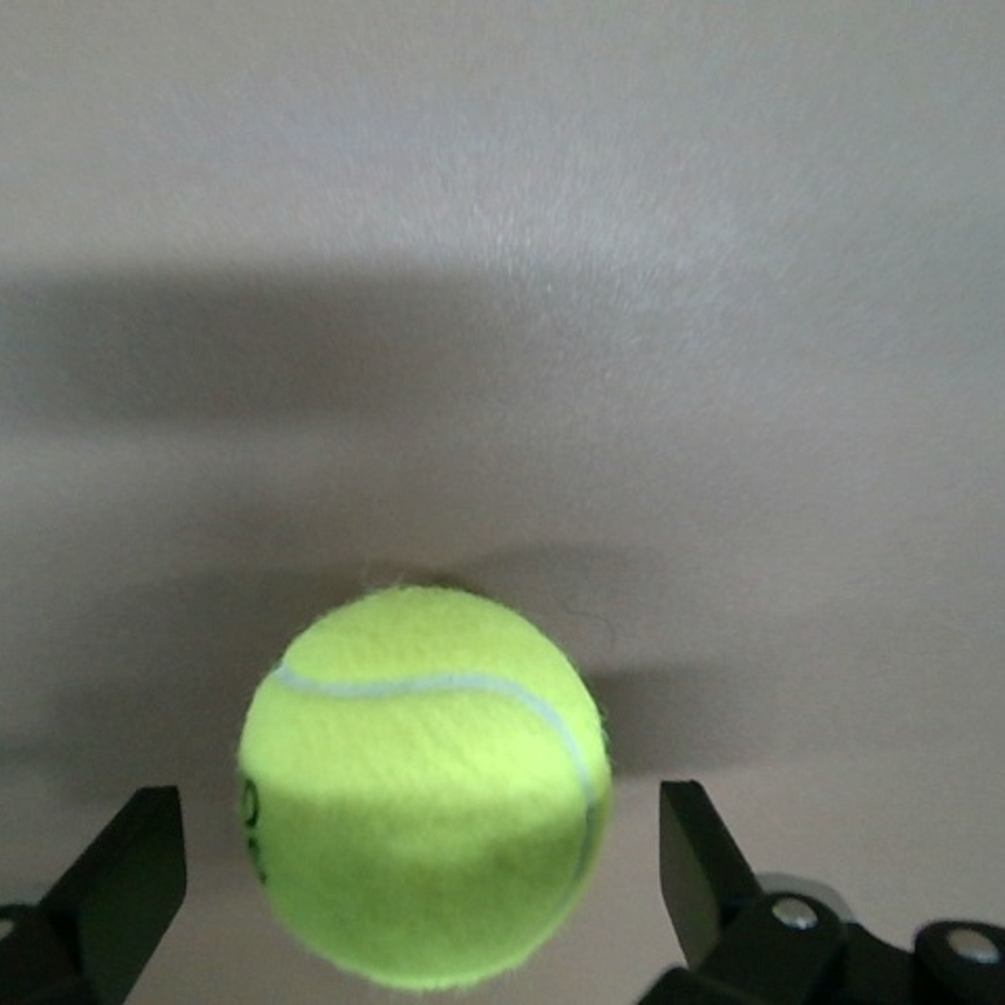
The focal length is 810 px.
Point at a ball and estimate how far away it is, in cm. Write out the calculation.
Location: (426, 769)
Opposite edges: (241, 788), (610, 788)
Size in pixels = 610 − 241 = 369 px
Actual size ≈ 6.1 cm
Depth = focal length × actual size / size in pixels = 810 × 6.1 / 369 = 13.4 cm
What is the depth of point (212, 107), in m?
0.148
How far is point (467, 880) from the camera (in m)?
0.122
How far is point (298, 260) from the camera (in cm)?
15.5
